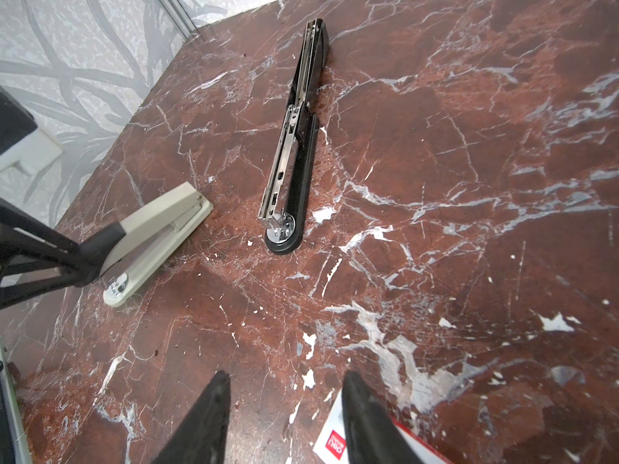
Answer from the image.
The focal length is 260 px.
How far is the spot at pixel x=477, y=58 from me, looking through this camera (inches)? 9.7 inches
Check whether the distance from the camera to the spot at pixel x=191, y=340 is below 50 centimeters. Yep
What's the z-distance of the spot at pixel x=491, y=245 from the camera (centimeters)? 17.9 centimeters
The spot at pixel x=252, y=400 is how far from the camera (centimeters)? 19.0 centimeters
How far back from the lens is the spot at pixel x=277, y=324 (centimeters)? 20.9 centimeters
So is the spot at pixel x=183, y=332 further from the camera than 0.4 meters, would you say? Nope
